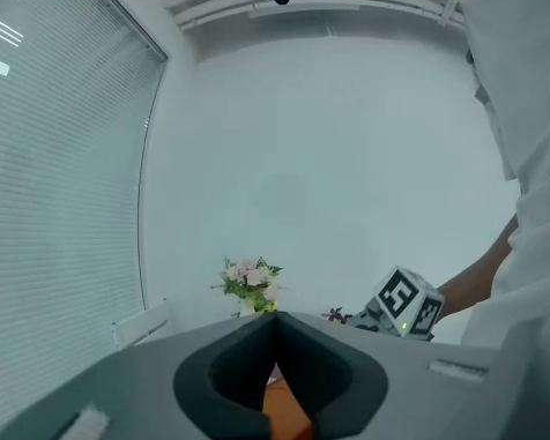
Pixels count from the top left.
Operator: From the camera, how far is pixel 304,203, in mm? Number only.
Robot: 699
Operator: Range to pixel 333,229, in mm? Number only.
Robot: 680
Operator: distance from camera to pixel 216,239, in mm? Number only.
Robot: 734
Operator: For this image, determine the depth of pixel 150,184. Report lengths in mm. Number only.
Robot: 720
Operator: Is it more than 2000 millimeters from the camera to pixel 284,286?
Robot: nope
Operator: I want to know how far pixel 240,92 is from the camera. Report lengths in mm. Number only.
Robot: 754
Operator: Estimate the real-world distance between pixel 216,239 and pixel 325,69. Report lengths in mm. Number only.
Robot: 989
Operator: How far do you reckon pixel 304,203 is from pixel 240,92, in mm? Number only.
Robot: 638
